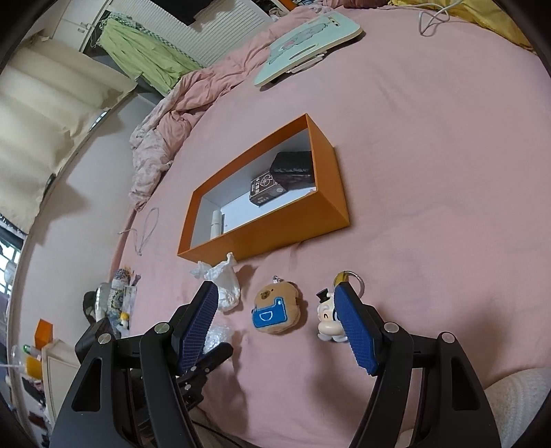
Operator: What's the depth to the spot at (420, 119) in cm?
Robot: 17.8
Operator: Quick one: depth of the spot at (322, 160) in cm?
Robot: 19.6
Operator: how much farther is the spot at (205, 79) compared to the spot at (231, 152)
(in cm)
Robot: 46.0
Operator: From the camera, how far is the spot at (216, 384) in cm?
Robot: 21.6
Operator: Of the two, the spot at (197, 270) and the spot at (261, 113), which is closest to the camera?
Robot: spot at (197, 270)
